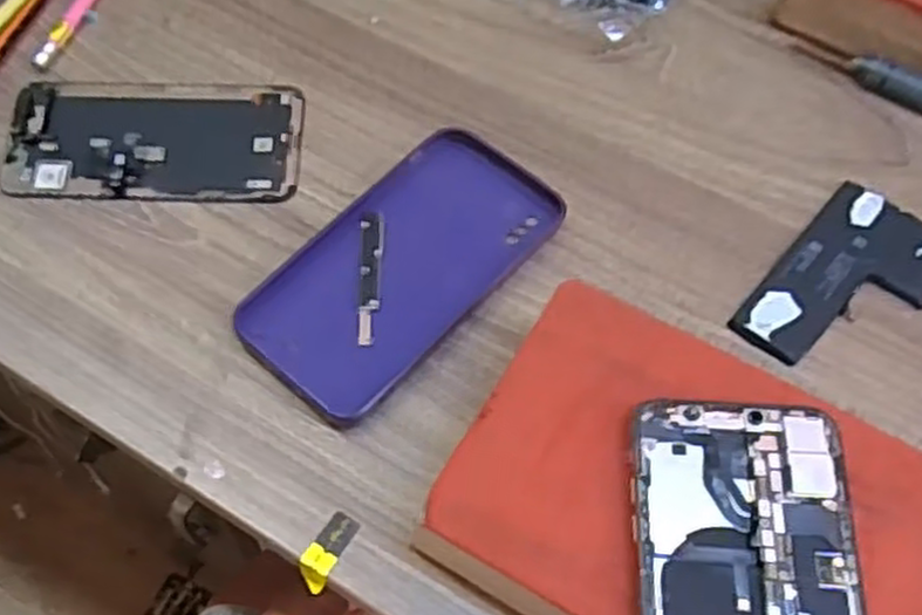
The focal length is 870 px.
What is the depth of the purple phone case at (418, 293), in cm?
37.7
